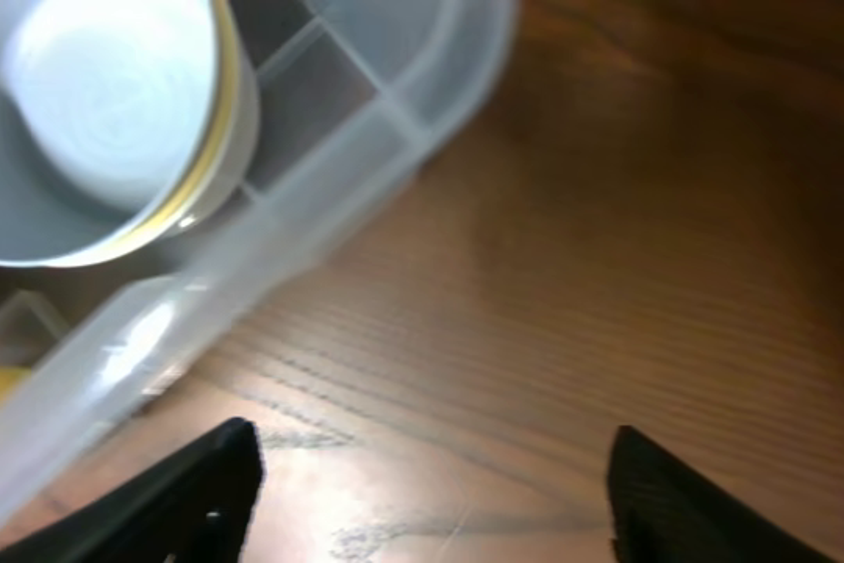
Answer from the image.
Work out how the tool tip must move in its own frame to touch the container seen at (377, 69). left by 2.1 centimeters, up by 6.3 centimeters and forward by 15.1 centimeters
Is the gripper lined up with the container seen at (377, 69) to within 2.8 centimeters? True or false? false
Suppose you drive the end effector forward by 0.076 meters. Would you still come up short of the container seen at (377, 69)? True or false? true
